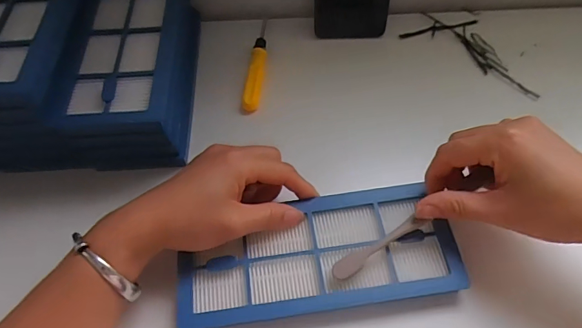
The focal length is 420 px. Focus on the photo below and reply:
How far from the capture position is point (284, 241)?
1.060ft

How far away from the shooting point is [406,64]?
1.468 feet

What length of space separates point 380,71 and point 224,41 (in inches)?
6.76

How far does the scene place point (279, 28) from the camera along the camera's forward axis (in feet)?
1.482

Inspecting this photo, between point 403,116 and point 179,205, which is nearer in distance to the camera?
point 179,205

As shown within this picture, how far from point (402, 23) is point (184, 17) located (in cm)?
23.4

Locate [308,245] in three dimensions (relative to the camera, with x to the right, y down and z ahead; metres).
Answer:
(0.014, 0.062, 0.319)

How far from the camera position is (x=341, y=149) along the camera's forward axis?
0.435m

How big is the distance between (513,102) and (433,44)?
10.0cm

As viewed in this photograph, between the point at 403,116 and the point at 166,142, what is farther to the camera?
the point at 403,116

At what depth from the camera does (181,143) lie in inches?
14.52

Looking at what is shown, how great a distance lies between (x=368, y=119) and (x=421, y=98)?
2.38 inches

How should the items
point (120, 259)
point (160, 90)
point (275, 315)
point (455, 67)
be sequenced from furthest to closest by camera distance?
point (455, 67) > point (160, 90) > point (275, 315) > point (120, 259)

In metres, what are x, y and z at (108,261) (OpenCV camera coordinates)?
(-0.118, 0.063, 0.270)

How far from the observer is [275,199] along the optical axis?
1.123 feet

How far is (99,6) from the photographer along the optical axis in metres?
0.391

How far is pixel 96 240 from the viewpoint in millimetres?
273

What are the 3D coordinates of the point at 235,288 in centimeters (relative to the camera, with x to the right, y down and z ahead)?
(-4.0, 9.1, 30.6)

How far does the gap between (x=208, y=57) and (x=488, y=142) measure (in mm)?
295

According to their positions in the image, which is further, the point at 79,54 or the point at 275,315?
the point at 79,54

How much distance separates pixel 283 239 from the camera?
1.064 ft

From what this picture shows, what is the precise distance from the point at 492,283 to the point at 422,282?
54 mm

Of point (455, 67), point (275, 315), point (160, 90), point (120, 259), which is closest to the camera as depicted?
point (120, 259)
